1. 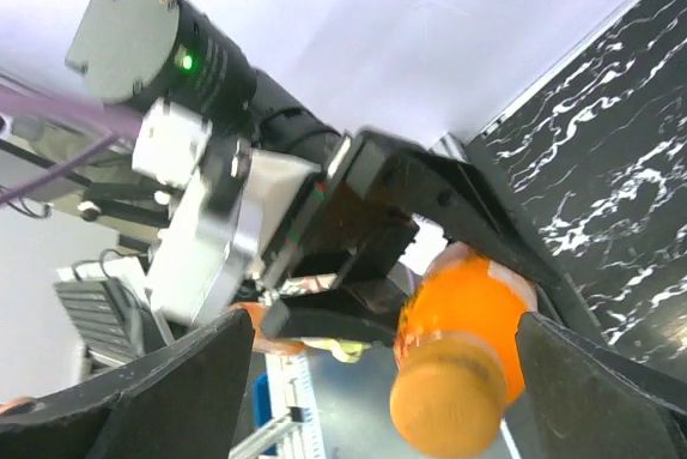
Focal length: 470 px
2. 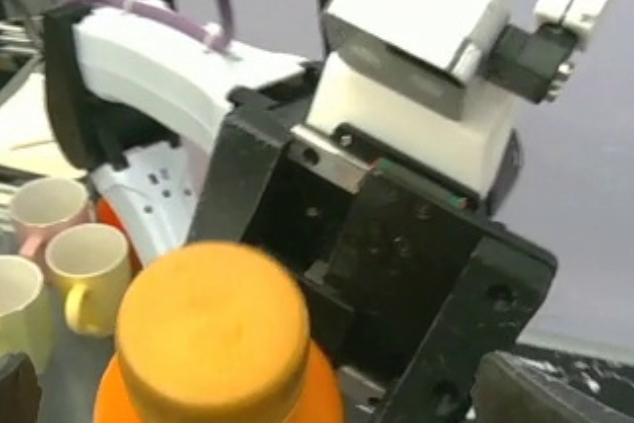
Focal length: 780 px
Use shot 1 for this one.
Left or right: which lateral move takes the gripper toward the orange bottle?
right
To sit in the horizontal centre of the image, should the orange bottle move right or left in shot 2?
right
